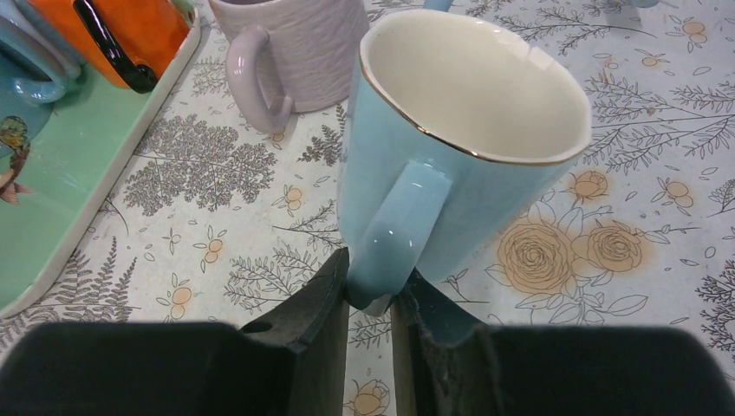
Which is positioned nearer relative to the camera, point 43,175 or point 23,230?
point 23,230

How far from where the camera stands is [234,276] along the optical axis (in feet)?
0.766

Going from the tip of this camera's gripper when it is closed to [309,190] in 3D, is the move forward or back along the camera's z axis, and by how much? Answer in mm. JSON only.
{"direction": "forward", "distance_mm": 102}

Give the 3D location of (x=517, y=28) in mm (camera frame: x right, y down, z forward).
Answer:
(111, -140, 282)

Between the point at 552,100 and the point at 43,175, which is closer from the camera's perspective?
the point at 552,100

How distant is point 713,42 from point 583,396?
0.327m

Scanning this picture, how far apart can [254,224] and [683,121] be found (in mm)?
275

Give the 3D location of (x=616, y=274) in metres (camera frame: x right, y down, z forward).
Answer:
(0.129, 0.033, 0.195)

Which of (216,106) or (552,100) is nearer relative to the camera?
(552,100)

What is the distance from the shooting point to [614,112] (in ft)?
0.776

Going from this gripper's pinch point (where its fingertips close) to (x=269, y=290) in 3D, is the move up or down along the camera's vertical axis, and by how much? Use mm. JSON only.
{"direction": "down", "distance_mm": 29}

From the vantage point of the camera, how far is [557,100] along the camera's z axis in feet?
0.437

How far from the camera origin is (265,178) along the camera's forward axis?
262mm

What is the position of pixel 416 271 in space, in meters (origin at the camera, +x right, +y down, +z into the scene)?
(0.014, 0.018, 0.114)

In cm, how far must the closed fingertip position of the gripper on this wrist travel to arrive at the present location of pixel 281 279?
9.7

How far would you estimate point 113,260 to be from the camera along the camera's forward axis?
254 millimetres

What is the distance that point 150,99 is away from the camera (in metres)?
0.293

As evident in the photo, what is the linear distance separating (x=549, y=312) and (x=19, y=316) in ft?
1.090

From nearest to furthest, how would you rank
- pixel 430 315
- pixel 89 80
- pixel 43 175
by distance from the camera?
1. pixel 430 315
2. pixel 43 175
3. pixel 89 80

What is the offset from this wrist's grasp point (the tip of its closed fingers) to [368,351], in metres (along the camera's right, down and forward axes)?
(0.000, 0.056, 0.051)

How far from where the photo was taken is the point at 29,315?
0.810 ft

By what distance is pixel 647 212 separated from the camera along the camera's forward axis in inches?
8.09

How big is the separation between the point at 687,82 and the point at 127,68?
0.384 metres

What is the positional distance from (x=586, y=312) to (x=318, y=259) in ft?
0.487

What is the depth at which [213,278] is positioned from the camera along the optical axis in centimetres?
23.5

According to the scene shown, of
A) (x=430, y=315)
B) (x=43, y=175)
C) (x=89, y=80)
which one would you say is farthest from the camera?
(x=89, y=80)

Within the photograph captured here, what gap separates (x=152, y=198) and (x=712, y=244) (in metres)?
0.348
